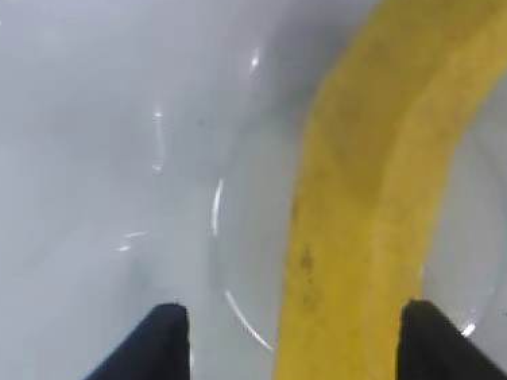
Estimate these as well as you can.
The sideways correction needed to align the end effector with the pale-green plate located at x=54, y=144 is 5.9 centimetres to the left.
The sideways correction needed to align the end effector with the banana located at x=390, y=185 is 2.3 centimetres to the right.
To be level with the pale-green plate located at x=54, y=144, the gripper must still advance 5.6 centimetres.
The approach-axis offset between the TCP and the banana located at x=390, y=185 is 4.5 centimetres.
